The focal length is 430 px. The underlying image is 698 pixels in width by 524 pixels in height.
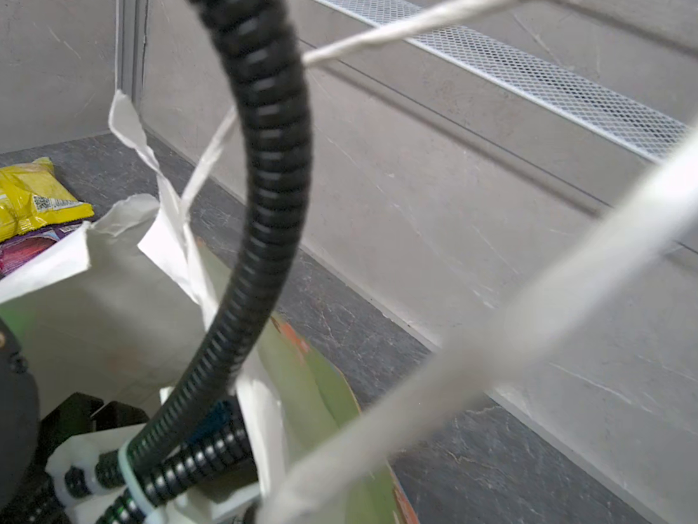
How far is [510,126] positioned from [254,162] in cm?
45.8

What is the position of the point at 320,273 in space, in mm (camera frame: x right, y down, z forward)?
(-45, 16, 583)

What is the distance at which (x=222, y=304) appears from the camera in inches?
3.11

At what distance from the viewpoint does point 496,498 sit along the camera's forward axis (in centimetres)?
43.3

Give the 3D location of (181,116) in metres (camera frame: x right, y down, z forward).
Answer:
(-0.289, -0.232, 0.695)

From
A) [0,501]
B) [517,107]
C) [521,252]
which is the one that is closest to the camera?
[0,501]

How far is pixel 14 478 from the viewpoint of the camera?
0.074 m

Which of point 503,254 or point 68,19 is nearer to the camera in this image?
point 503,254

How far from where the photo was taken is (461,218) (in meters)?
0.524

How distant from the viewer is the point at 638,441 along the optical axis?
1.665 ft

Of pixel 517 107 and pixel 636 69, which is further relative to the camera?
pixel 517 107

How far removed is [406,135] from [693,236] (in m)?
0.275

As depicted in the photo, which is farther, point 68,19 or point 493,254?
point 68,19

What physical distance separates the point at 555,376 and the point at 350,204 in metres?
0.307

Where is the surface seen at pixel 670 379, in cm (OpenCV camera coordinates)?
(30.6, 11.0, 47.6)

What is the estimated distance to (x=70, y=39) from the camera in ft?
1.976

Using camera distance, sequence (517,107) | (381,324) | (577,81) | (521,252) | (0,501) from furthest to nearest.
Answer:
1. (381,324)
2. (521,252)
3. (517,107)
4. (577,81)
5. (0,501)

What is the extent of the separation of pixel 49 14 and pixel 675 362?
2.817 ft

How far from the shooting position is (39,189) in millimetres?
429

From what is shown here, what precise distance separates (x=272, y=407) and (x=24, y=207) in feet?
1.496

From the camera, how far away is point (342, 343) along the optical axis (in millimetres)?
501

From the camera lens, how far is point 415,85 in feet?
1.653

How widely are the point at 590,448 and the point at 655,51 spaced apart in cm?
38.0
